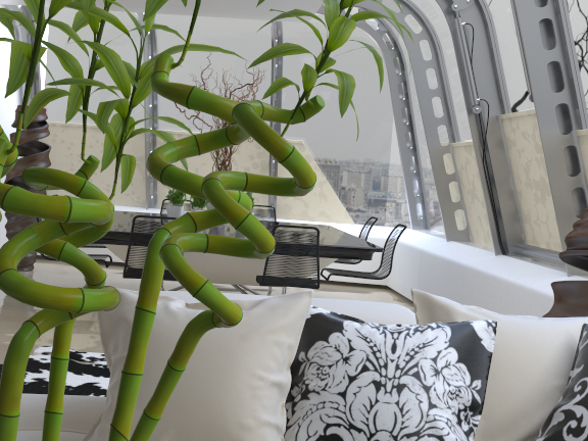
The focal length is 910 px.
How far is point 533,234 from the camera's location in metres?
7.43

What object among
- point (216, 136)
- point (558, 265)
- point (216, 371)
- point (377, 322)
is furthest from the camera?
point (558, 265)

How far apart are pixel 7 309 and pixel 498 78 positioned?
4502 mm

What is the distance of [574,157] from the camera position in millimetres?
6257

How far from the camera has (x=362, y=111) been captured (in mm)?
10951

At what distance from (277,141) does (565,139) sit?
5.76 meters

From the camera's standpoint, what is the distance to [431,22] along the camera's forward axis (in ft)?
29.5

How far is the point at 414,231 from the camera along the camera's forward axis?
10.8 meters

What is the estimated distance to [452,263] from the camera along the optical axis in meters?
8.13

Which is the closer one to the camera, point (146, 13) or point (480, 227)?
point (146, 13)

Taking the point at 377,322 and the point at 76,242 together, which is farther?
the point at 377,322

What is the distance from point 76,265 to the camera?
3.12 feet

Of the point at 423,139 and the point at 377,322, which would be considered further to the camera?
the point at 423,139

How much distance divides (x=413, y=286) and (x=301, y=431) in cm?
730

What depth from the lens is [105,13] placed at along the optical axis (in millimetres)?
1003

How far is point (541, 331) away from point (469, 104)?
530cm

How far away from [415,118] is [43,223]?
10.1 metres

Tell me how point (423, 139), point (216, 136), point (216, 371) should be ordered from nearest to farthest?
point (216, 136)
point (216, 371)
point (423, 139)

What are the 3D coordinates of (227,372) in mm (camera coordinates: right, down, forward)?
(-164, 374, 2256)

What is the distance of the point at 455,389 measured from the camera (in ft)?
7.62

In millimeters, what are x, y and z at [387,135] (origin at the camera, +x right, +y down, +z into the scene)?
(1142, -1042, 10994)

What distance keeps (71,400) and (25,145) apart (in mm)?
7886

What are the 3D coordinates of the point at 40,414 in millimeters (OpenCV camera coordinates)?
(-770, 591, 2810)
